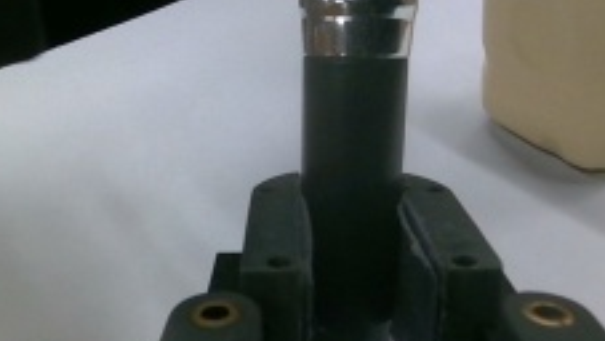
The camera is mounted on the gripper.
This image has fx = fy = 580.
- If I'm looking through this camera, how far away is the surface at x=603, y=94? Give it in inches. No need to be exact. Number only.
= 9
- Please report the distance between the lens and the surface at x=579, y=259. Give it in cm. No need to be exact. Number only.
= 22
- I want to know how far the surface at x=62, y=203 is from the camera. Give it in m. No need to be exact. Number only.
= 0.30
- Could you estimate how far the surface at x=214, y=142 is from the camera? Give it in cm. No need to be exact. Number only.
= 32
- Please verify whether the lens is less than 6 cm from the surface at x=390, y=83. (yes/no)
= no
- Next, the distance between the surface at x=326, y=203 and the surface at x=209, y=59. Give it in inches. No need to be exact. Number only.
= 13
